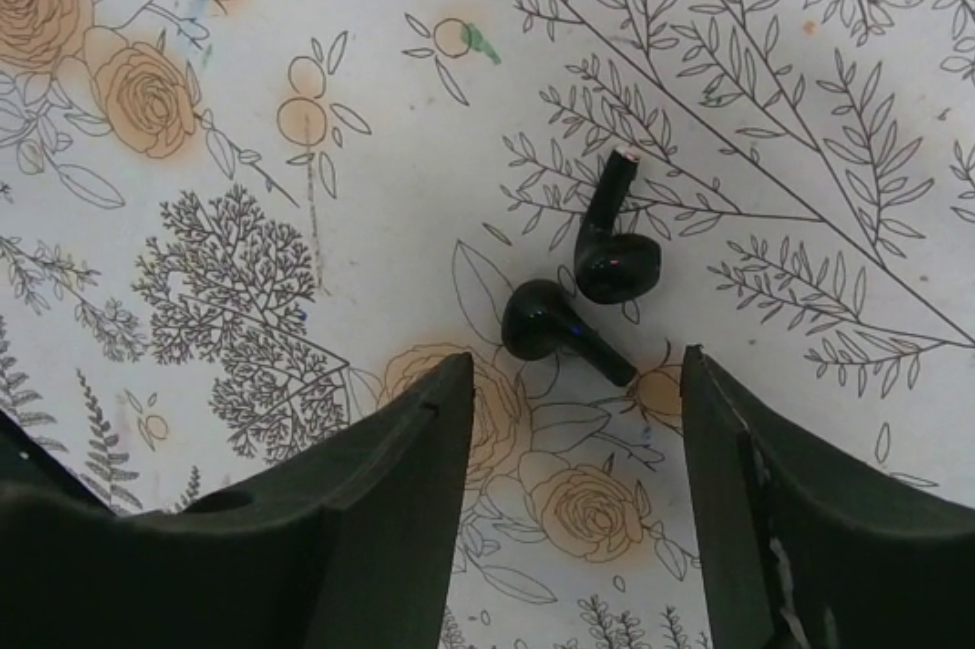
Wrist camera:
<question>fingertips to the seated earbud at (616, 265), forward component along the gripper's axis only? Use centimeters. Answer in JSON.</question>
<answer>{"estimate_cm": 1.3}</answer>
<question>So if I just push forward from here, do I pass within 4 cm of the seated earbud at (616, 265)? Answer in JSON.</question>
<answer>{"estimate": true}</answer>
